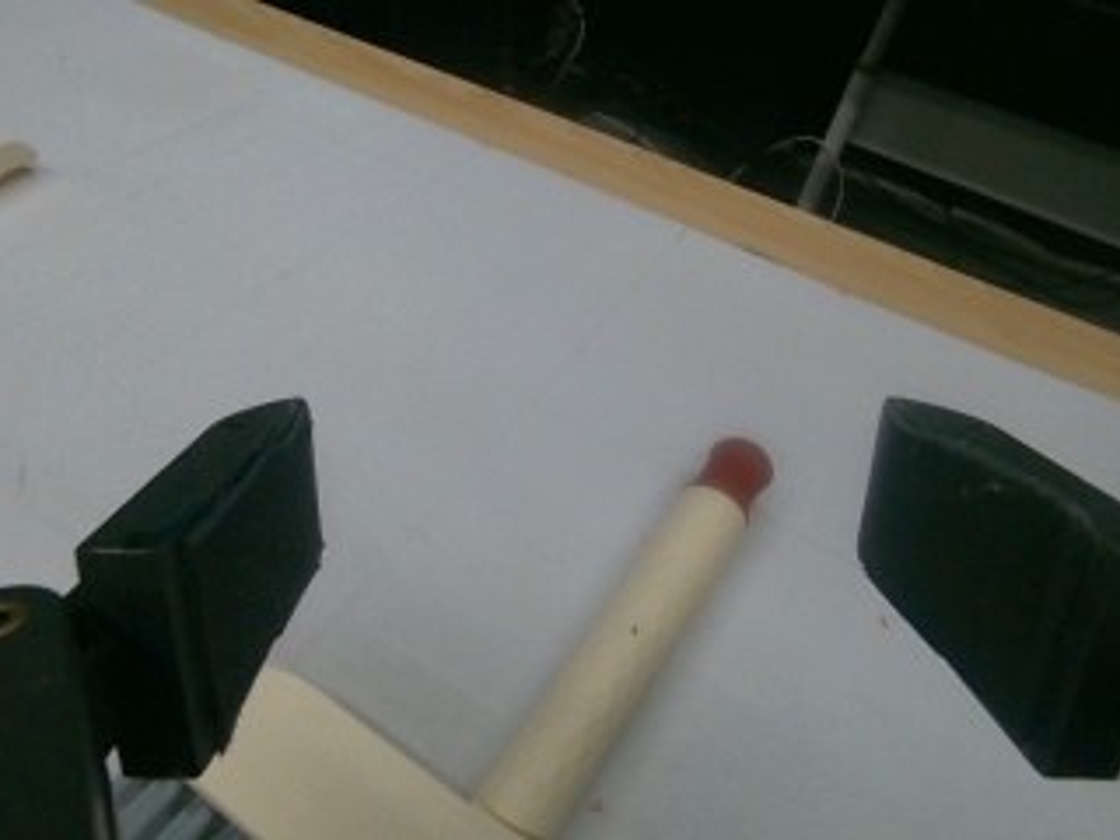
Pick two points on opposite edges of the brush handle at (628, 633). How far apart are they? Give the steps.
Actual span ~ 1.9 cm
Endpoints: (603, 616), (664, 657)
Span in pixels = sqrt((664 - 603)**2 + (657 - 616)**2) = 73 px
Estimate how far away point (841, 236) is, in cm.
42.4
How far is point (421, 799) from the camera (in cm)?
16.1
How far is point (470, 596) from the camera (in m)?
0.22
